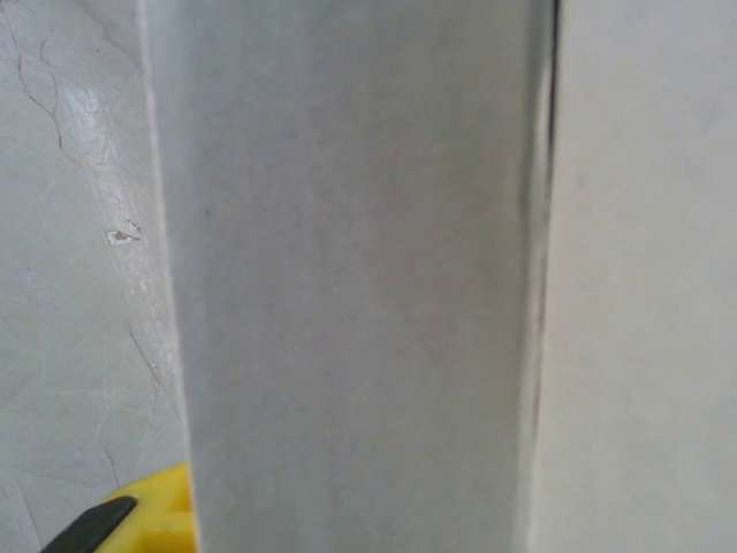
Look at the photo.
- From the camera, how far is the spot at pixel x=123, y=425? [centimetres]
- Approximately 17.5 cm.
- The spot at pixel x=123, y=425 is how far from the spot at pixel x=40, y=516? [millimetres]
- Approximately 53 mm.
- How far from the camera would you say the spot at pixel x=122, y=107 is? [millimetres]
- Approximately 159 mm.
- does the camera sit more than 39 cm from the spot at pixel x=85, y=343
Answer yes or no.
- No.
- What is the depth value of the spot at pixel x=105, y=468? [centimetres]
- Approximately 17.8 cm.
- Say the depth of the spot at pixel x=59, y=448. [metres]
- Approximately 0.176 m.
